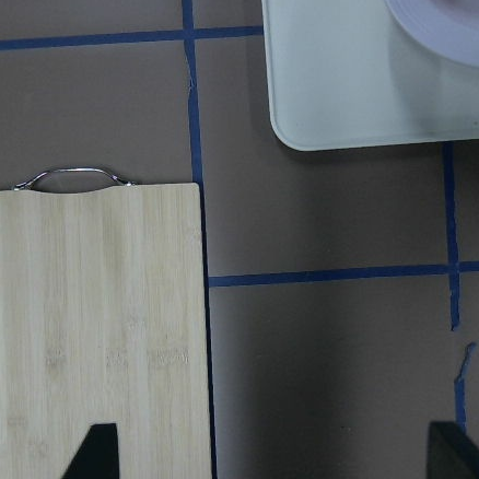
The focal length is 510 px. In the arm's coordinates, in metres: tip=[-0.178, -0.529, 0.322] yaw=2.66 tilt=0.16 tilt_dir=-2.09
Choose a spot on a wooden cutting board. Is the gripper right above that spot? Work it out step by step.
Wooden cutting board: at (77, 290)
Spot straight below the gripper: (243, 329)
Gap right in the picture ≈ -0.155 m
Gap up in the picture ≈ 0.041 m
Picture right, in the arm's axes = (cos(yaw), sin(yaw)) = (cos(2.66), sin(2.66)) = (-0.886, 0.463)
Picture up, in the arm's axes = (-sin(yaw), cos(yaw)) = (-0.463, -0.886)
Move = gap right × picture right + gap up × picture up = -0.155 × (-0.886, 0.463) + 0.041 × (-0.463, -0.886) = (0.118, -0.108) m
Target = tip + move = (-0.178, -0.529) + (0.118, -0.108) = (-0.060, -0.637) m
Length of the move = √(0.118² + (-0.108)²) = 0.160 m
Lined up (within 0.02 m)? 0.160 ≥ 0.02, so no
